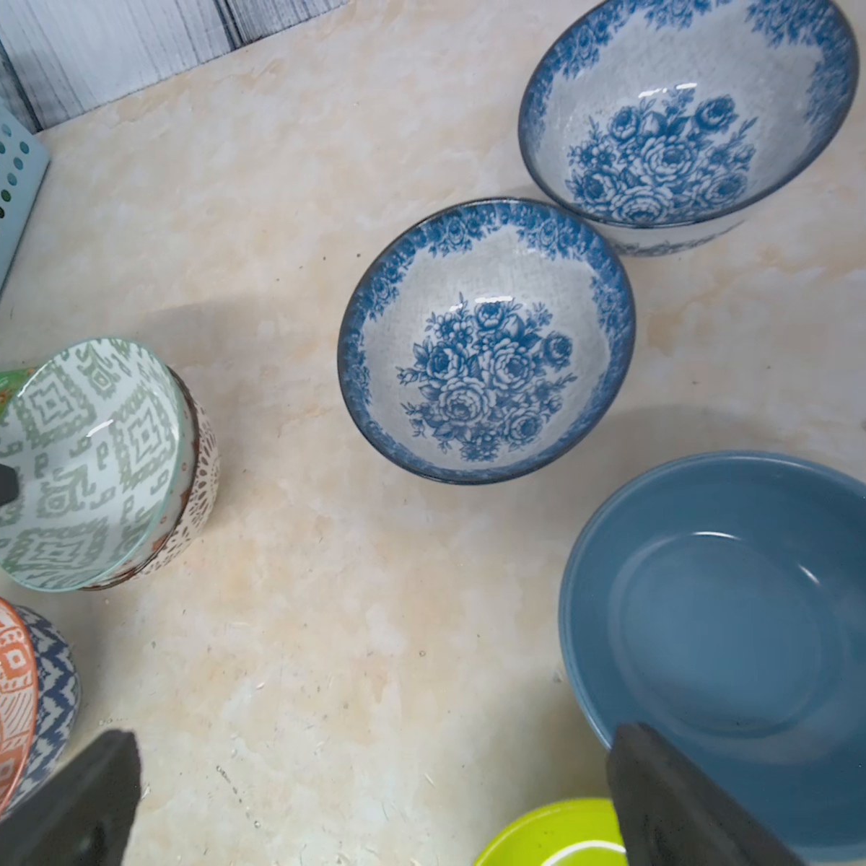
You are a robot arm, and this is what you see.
> Is the plain blue bowl near 783,652 still farther away than 0.1 m along the line the tool tip is pointing?
nope
> Would the gripper have to move left or right to meet the plain blue bowl near 783,652?
right
